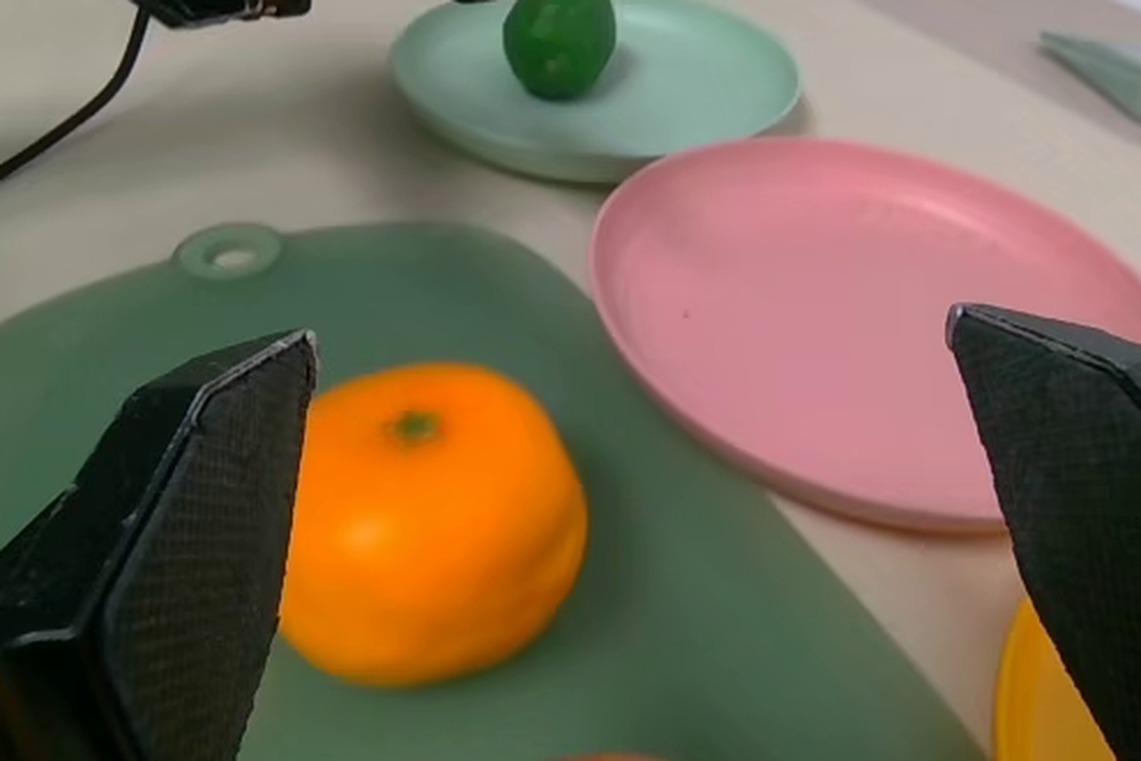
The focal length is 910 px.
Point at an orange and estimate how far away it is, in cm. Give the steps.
Location: (441, 508)
Edge pixels: (418, 684), (462, 364)
Span in pixels = √((462 − 418)² + (684 − 364)²) = 323 px
Real span ≈ 6.8 cm
Depth = focal length × real span ÷ span in pixels = 910 × 6.8 ÷ 323 = 19.2 cm
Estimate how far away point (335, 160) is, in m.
0.39
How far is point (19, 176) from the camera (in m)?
0.36
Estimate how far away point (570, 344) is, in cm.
29.8
